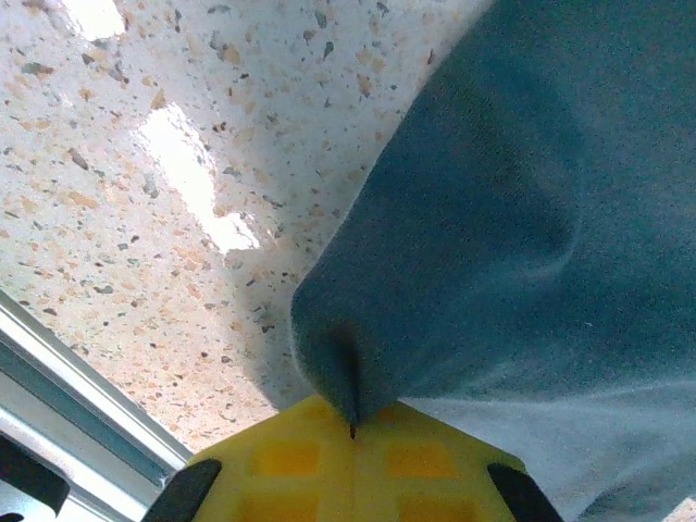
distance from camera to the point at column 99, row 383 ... 0.15 meters
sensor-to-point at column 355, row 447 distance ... 0.07 meters
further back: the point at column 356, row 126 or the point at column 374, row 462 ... The point at column 356, row 126
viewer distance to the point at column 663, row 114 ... 0.09 meters
